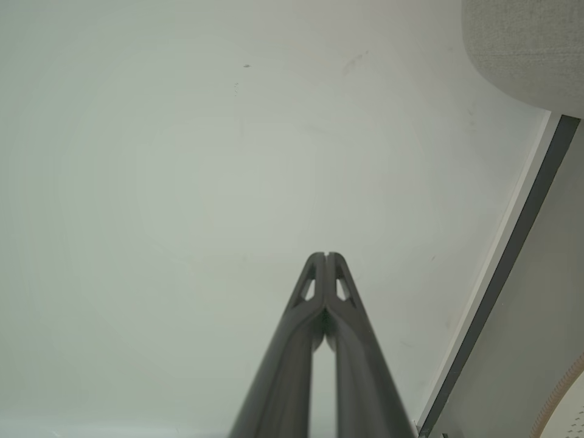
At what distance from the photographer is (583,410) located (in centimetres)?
30.4

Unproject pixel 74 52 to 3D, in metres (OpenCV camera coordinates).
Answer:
(-0.332, -0.256, 0.497)

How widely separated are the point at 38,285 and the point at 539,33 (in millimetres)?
933

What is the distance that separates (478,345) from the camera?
71.0 cm

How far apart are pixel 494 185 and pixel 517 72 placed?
34.5cm

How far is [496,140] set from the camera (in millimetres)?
499

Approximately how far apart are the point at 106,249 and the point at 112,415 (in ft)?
1.961

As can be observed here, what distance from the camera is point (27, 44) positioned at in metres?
0.495

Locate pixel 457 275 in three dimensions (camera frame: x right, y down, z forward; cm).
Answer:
(37.5, 12.8, 62.1)

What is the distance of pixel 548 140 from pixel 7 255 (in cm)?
109.4

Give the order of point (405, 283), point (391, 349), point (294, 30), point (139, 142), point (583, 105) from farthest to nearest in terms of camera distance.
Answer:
point (391, 349), point (405, 283), point (139, 142), point (294, 30), point (583, 105)

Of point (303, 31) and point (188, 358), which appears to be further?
point (188, 358)

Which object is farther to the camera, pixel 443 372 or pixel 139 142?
pixel 443 372

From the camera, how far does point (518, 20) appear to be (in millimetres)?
221

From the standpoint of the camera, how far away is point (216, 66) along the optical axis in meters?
0.493

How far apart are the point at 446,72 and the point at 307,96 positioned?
0.229 m

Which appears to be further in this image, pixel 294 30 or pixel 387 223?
pixel 387 223

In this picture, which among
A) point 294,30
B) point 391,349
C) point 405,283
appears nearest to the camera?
point 294,30

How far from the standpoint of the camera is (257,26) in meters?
0.466

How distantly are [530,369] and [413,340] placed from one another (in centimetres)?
26.2

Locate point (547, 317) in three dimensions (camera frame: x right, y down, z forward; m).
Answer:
(0.505, 0.193, 0.503)

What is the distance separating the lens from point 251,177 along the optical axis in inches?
22.18

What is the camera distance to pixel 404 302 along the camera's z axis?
660mm
